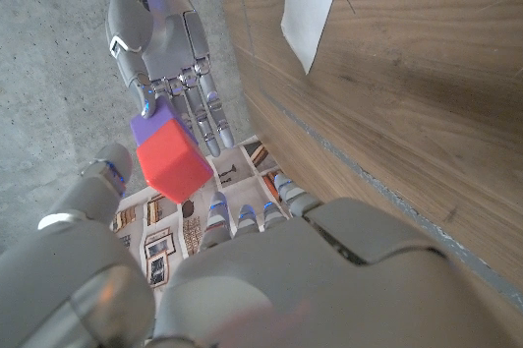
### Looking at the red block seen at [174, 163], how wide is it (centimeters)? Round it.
approx. 4 cm

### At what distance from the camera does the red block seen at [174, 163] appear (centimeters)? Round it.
approx. 16 cm

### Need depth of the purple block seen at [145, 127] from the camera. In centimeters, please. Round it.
approx. 19 cm

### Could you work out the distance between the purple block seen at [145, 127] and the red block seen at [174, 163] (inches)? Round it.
approx. 2 in

